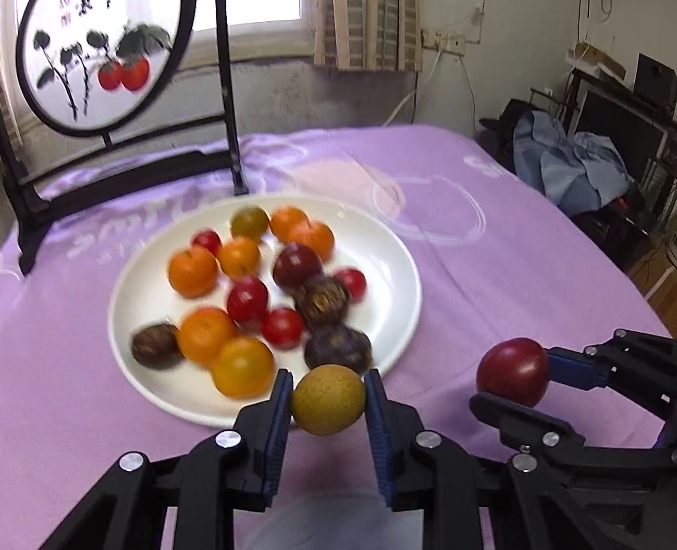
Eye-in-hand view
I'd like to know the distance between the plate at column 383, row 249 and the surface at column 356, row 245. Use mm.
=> 32 mm.
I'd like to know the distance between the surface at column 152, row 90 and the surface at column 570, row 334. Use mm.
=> 511 mm.
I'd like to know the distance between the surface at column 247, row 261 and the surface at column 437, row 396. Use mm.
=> 184 mm.
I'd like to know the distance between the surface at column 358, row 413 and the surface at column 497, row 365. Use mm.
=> 74 mm.
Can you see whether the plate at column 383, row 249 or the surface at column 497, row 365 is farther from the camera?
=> The plate at column 383, row 249.
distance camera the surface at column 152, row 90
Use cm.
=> 28 cm.
